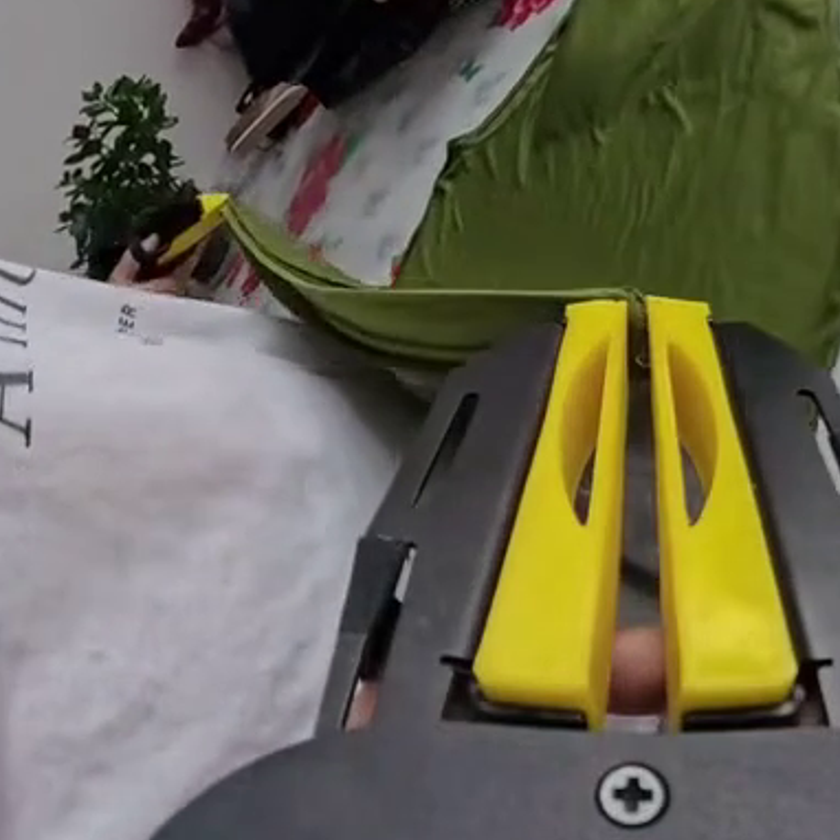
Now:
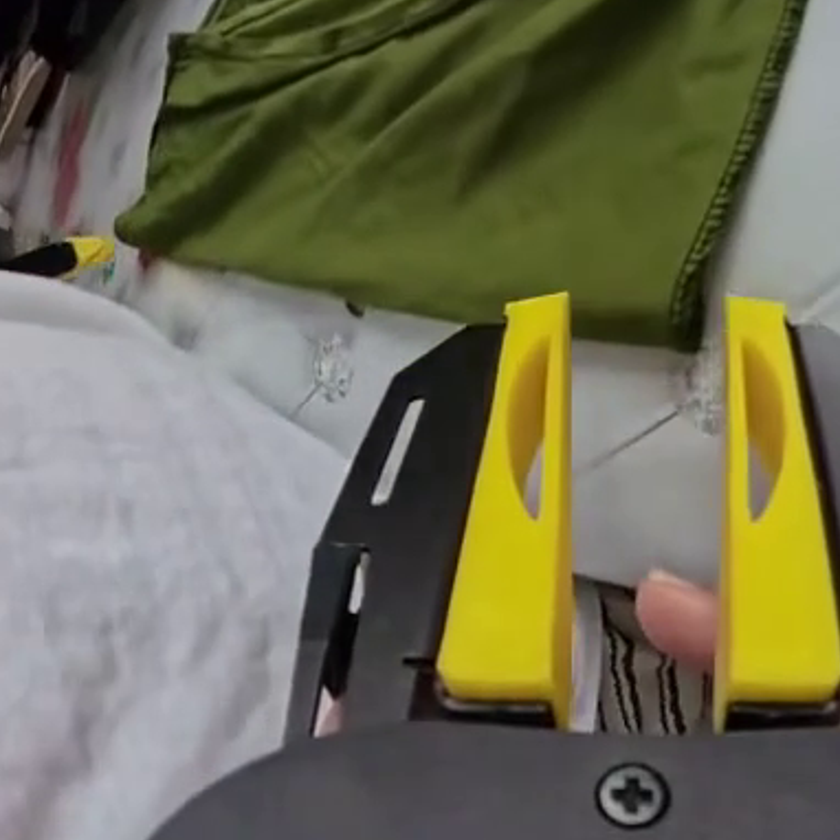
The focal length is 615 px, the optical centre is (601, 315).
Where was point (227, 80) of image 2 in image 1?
[499, 195]
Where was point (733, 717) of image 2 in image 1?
on the gripper
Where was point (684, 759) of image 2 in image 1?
on the gripper
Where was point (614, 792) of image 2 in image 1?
on the gripper
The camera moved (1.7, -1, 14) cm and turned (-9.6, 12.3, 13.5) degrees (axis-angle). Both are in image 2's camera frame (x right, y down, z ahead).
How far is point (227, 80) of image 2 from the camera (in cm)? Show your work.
Same point in image 1: (499, 195)
Lens distortion: too large to triangulate
Estimated depth: about 32.8 cm
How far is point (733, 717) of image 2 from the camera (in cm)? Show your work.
Same point in image 1: it moves with the camera, so can't triangulate
Estimated depth: about 5.8 cm
